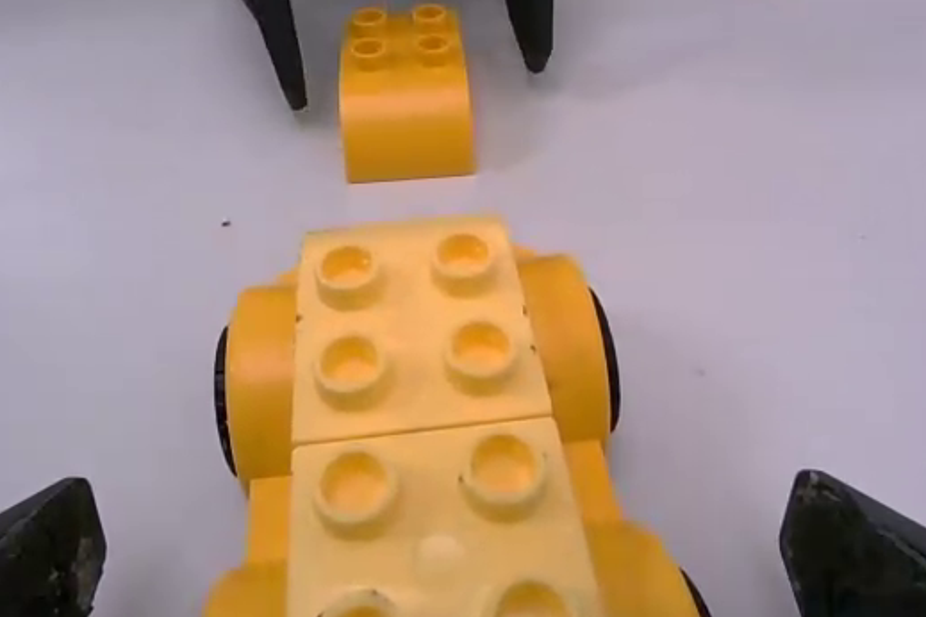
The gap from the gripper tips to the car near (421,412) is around 2 centimetres.
